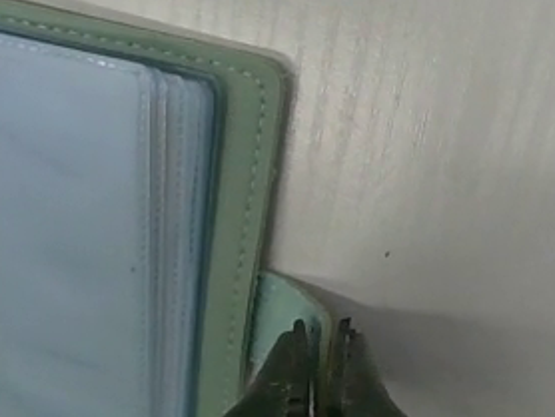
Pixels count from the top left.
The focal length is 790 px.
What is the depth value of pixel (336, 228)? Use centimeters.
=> 14.8
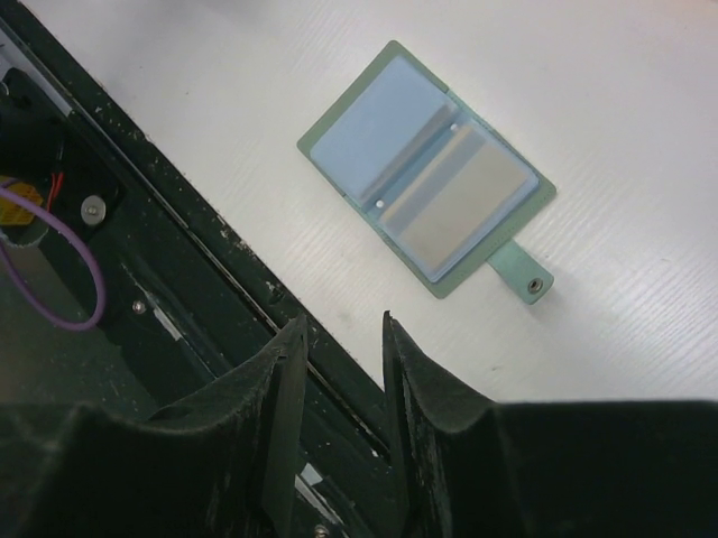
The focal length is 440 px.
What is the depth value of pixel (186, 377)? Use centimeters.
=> 36.7
